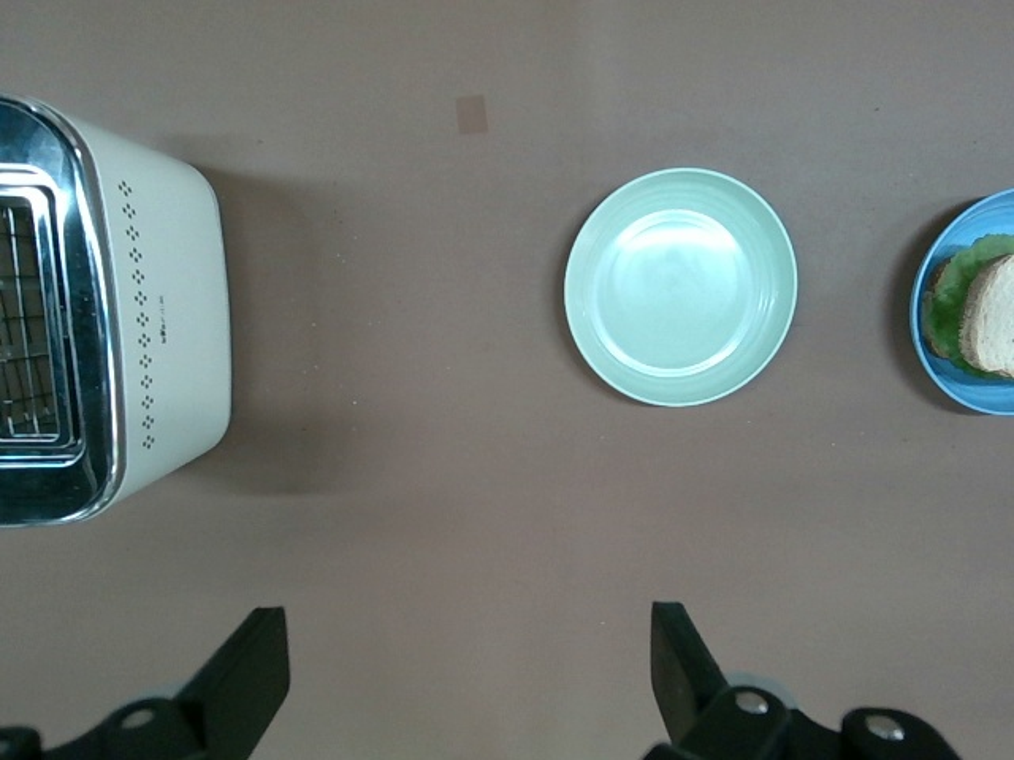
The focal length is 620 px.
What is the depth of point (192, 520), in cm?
55.1
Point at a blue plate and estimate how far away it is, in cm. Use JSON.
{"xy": [991, 217], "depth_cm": 52.7}
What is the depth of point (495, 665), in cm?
58.6
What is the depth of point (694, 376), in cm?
53.8
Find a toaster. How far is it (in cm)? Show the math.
Pixel: (114, 296)
Edge pixels: (115, 135), (115, 502)
Span in the image = 502 - 135 = 367 px
Actual span ≈ 22.9 cm
Distance from the camera = focal length × actual span / span in the image = 620 × 22.9 / 367 = 38.7 cm
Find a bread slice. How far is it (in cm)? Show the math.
Pixel: (987, 320)
Edge pixels: (986, 266), (986, 371)
Span in the image = 371 - 266 = 105 px
Actual span ≈ 8.4 cm
Distance from the camera = focal length × actual span / span in the image = 620 × 8.4 / 105 = 49.6 cm
